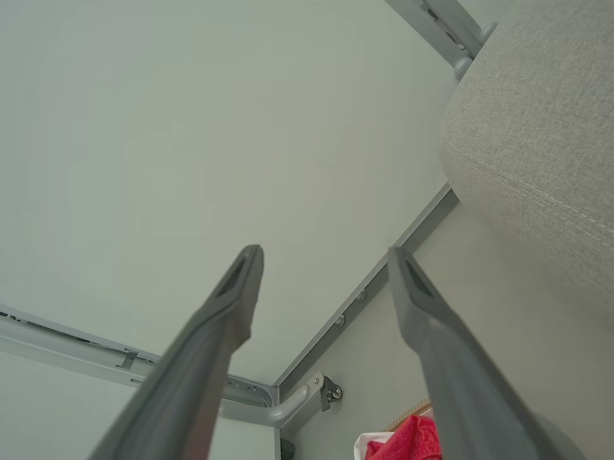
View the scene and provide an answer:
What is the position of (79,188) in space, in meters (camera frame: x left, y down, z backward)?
(0.431, -0.079, -0.592)

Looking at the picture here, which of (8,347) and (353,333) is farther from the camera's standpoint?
(353,333)

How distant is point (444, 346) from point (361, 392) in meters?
0.757

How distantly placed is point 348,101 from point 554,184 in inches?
17.57

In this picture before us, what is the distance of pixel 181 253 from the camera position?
27.49 inches

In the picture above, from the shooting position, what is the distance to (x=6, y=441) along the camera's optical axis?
50.0 cm

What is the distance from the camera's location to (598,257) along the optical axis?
18.1 centimetres

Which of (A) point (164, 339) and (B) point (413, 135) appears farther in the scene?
(A) point (164, 339)

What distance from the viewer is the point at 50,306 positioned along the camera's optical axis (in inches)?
27.62

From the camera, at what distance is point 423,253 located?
2.514ft

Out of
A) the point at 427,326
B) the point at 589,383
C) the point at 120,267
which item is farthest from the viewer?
the point at 120,267

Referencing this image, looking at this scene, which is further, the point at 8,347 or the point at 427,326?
the point at 8,347

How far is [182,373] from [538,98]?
29.3 cm

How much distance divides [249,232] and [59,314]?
1.590ft

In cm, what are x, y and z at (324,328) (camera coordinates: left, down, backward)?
(-4.9, 27.2, -85.7)

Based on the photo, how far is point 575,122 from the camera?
0.196m

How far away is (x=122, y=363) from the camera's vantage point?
30.25 inches

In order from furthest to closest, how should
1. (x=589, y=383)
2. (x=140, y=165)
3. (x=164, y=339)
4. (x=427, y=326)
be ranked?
1. (x=164, y=339)
2. (x=140, y=165)
3. (x=589, y=383)
4. (x=427, y=326)

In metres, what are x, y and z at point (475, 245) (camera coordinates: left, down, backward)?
(-0.352, 0.033, -0.640)

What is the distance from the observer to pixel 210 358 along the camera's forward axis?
0.233 feet

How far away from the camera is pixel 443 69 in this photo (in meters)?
0.577

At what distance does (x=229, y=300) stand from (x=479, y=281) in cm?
62.9

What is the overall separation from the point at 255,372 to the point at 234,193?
55.0 centimetres
